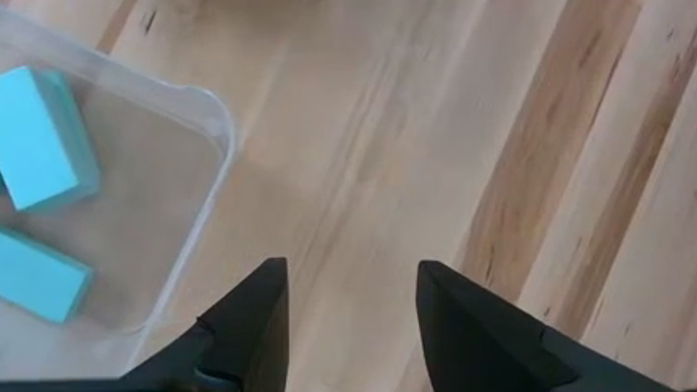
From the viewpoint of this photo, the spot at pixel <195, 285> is 271 mm away.
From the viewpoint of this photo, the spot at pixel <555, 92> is 301 mm away.
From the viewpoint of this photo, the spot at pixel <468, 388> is 81 mm away.
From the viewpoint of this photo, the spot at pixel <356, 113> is 286 mm away.
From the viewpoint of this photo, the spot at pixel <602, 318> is 300 mm away.
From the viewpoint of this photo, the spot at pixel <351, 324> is 281 mm away.
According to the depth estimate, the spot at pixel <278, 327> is 88 mm from the camera.
